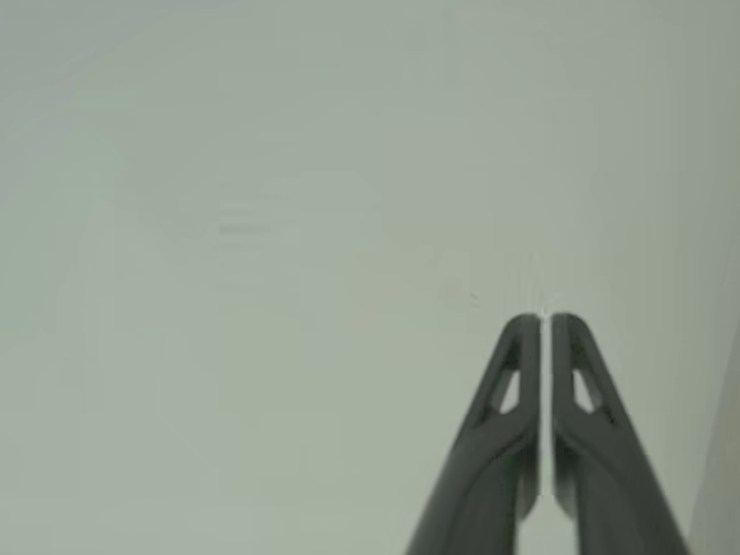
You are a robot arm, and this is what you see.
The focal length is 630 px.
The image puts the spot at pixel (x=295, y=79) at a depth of 47 cm.
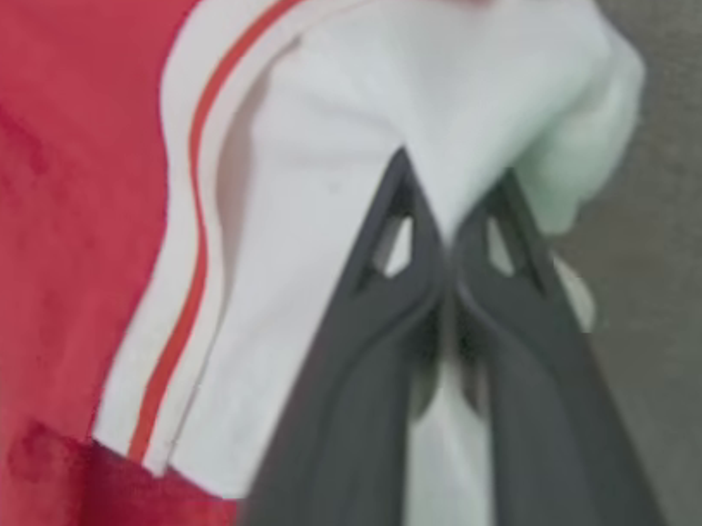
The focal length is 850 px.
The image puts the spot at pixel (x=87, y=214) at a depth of 18 cm.
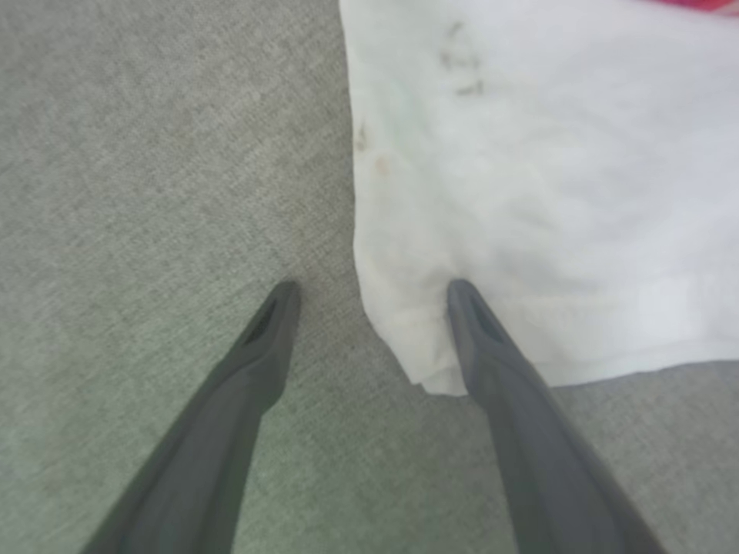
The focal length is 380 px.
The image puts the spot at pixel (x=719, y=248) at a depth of 9 cm.
